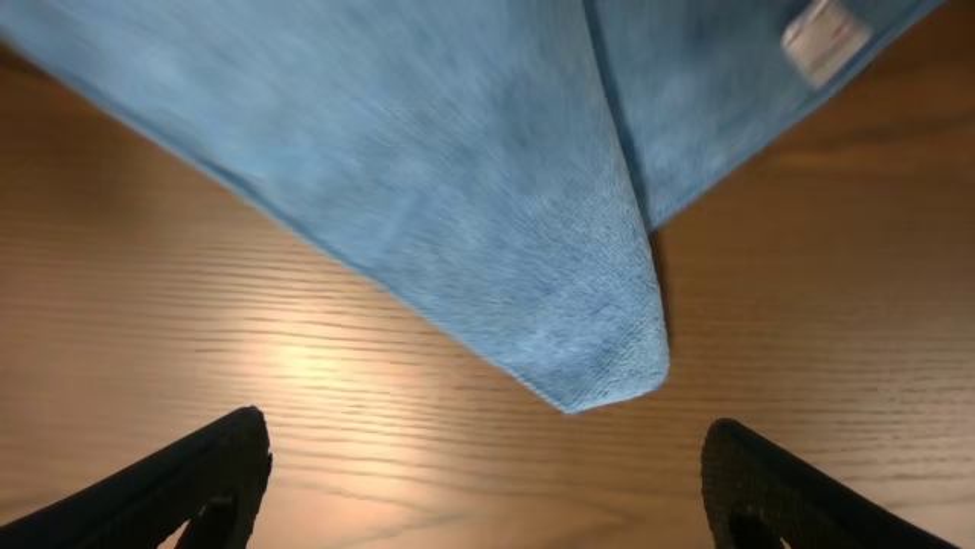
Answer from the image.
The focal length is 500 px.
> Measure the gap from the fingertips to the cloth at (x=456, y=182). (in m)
It measures 0.125m.
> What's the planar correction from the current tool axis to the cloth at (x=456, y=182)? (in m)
Move 0.011m to the left and 0.022m up.
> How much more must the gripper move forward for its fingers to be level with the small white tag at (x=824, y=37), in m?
Estimated 0.136m.
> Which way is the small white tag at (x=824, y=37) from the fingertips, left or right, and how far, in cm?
It comes to 12.9cm to the right.
